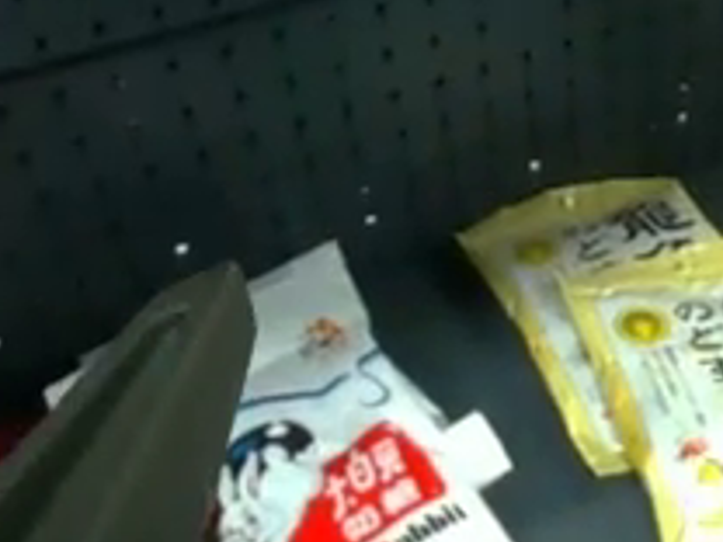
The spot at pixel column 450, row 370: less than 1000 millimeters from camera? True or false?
True.
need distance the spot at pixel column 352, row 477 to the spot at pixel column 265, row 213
I'd say 17.5 centimeters.
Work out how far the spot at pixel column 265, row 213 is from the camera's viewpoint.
The camera is 61.3 centimeters from the spot at pixel column 265, row 213.
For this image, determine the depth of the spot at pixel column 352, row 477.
Somewhere near 48.9 centimeters.
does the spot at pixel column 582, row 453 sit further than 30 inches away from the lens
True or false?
False.
